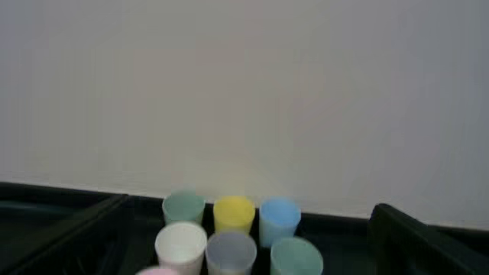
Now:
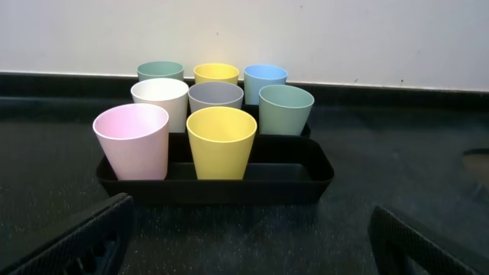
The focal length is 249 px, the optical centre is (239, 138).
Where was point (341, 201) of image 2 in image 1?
out of view
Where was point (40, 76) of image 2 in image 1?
[78, 192]
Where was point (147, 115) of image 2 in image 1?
out of view
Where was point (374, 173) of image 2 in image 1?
out of view
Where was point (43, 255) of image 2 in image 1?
on the gripper
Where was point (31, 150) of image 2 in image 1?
out of view
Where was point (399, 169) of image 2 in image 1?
out of view
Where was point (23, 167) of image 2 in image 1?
out of view
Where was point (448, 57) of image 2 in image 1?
[463, 199]
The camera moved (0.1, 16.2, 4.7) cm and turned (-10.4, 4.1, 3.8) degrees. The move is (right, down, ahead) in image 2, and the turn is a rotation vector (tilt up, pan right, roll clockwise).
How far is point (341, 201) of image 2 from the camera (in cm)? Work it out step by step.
Same point in image 1: out of view, so can't triangulate
Estimated depth: about 30.0 cm
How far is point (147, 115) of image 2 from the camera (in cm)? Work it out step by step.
Same point in image 1: out of view, so can't triangulate
Estimated depth: about 28.2 cm
